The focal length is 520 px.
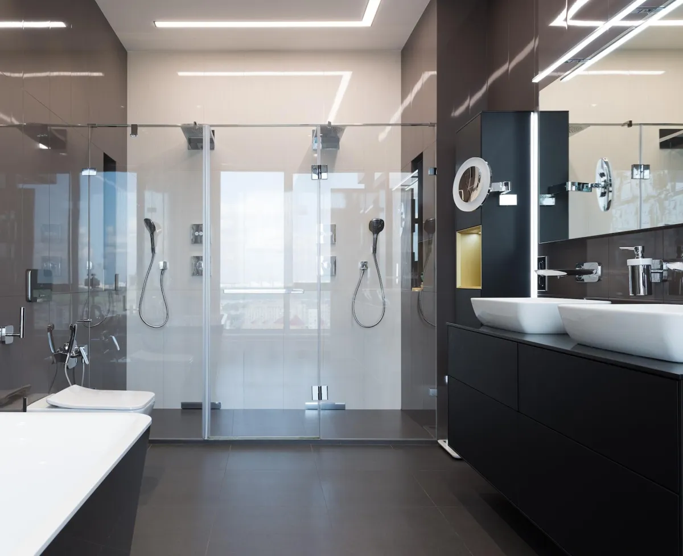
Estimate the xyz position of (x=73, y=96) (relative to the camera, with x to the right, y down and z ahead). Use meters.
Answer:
(-1.71, -1.15, 3.33)

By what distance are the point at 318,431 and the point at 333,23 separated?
10.1 ft

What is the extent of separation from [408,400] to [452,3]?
2.81 m

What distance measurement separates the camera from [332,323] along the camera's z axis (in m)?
3.67

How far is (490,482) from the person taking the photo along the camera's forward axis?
2.33 m

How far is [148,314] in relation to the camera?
3.59m

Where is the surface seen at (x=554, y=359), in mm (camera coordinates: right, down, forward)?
(746, 286, 1831)

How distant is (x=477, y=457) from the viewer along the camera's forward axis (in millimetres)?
2475

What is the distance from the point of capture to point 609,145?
247cm

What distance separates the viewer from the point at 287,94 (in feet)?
14.8

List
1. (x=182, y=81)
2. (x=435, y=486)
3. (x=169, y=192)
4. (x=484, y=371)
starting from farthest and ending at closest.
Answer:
(x=182, y=81) → (x=169, y=192) → (x=435, y=486) → (x=484, y=371)

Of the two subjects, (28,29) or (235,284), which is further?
(235,284)

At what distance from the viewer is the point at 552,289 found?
293 centimetres

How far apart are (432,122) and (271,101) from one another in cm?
154

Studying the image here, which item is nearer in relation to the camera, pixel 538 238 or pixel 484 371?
pixel 484 371

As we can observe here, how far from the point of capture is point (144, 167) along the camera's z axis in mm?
3551

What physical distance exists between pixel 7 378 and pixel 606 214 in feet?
9.77

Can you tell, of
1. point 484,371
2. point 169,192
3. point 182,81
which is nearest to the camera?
point 484,371

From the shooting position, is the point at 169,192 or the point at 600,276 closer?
the point at 600,276

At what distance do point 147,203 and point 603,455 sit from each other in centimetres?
309

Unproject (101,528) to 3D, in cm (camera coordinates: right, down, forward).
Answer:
(-56, 58, 121)

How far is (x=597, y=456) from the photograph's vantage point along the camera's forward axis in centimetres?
159

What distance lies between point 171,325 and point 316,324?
3.28ft
